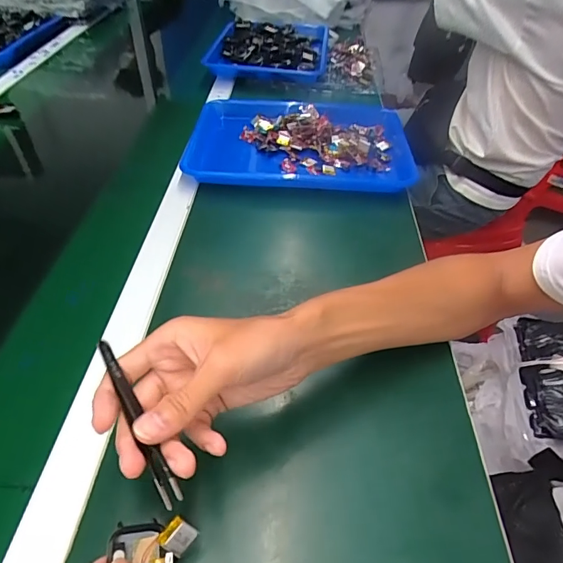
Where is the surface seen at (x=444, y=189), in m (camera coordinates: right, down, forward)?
(0.356, -0.203, 0.930)

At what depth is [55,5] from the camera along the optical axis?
1.098m

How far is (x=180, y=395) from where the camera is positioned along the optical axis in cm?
26.0

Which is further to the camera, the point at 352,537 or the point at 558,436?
the point at 558,436

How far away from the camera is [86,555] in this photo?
0.292 metres

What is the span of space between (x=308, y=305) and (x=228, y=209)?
0.878 feet

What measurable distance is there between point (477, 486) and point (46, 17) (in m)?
1.302

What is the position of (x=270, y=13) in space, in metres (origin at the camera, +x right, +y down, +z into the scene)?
(-0.028, -0.677, 1.073)

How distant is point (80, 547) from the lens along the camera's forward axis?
0.959ft

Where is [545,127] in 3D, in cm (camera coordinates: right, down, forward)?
(48.7, -28.4, 78.3)

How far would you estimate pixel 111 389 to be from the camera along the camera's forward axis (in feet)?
0.897

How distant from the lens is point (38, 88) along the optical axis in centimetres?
126.6

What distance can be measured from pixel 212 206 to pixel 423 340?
1.005 ft

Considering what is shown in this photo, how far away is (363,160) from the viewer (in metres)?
0.635

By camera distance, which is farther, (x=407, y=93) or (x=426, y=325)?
(x=407, y=93)

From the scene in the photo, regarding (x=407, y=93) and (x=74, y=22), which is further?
(x=407, y=93)

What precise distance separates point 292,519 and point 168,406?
0.129 meters

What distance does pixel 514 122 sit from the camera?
2.635 ft

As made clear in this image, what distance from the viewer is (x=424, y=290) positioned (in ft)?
1.211

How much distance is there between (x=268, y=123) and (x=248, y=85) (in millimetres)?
228

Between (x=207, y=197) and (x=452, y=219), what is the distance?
637mm

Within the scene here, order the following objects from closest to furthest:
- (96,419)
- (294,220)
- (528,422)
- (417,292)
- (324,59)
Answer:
(96,419) < (417,292) < (294,220) < (528,422) < (324,59)

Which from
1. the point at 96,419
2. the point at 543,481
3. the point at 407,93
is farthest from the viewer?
the point at 407,93
